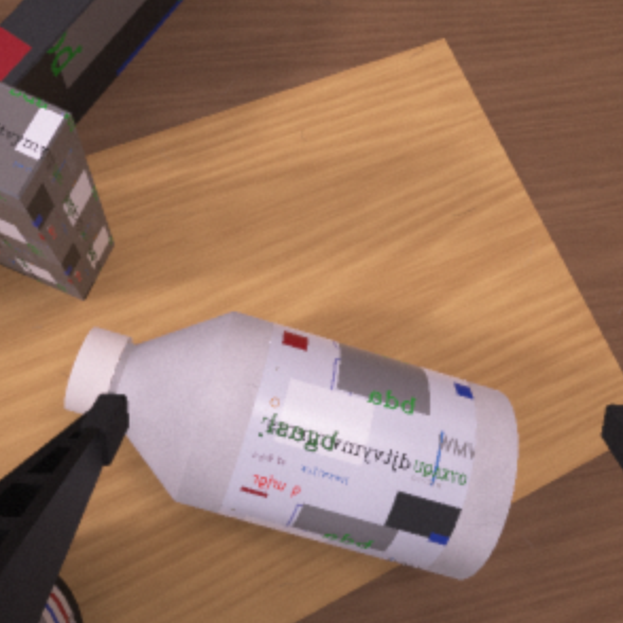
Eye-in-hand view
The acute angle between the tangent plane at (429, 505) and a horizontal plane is 24 degrees.
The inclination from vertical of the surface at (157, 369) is 52 degrees.
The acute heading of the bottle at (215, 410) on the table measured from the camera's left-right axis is 15 degrees.
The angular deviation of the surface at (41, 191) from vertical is 0 degrees.
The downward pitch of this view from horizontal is 75 degrees.
